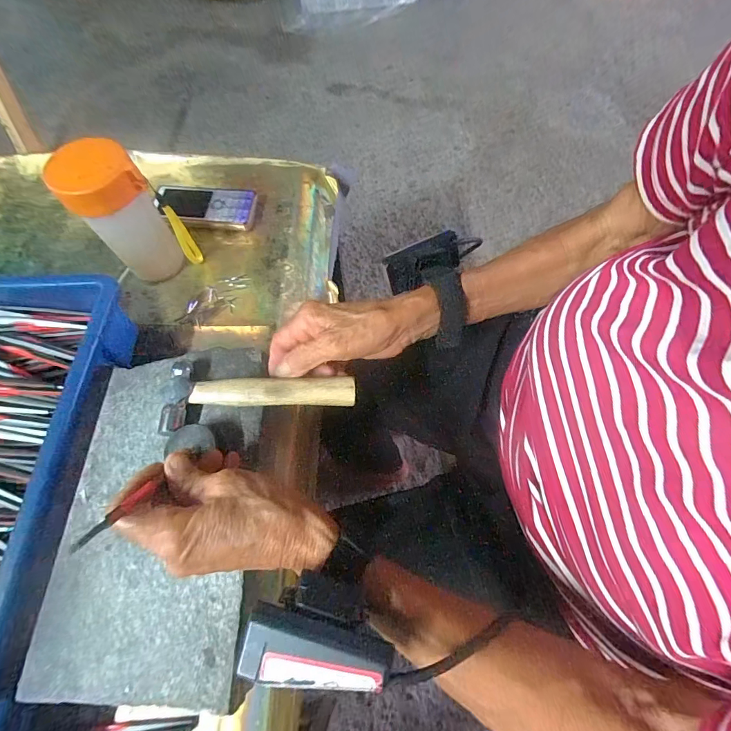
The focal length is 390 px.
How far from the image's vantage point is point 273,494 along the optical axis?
0.22 metres

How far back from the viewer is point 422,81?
1.54m

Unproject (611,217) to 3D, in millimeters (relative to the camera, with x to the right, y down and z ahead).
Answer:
(188, -113, 299)

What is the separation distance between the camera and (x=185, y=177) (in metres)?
0.51

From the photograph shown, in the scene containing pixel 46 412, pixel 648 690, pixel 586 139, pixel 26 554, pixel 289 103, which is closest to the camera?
pixel 648 690

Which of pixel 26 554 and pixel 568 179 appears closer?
pixel 26 554

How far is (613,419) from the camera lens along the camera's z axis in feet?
0.72

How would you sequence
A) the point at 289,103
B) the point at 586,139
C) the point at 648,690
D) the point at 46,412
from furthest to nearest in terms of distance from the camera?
the point at 289,103
the point at 586,139
the point at 46,412
the point at 648,690

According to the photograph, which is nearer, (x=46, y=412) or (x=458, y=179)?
(x=46, y=412)

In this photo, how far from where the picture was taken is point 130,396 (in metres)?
0.32

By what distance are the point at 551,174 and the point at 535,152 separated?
124 mm

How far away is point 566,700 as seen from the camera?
183 millimetres

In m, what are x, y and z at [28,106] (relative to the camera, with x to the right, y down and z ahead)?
(-1.082, -0.834, 1.259)

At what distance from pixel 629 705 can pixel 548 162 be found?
1.44 metres

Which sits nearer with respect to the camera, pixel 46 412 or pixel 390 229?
pixel 46 412

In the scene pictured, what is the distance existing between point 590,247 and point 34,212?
2.032 ft

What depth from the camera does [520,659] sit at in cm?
19.3

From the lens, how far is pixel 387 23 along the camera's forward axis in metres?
1.63

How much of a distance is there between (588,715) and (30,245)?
650mm

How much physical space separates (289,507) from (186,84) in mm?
1691

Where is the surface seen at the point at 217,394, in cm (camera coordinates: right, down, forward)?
(-11.7, 2.3, 30.9)

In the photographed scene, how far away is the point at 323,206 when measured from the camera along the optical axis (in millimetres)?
514

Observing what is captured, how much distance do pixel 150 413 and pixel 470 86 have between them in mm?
1791
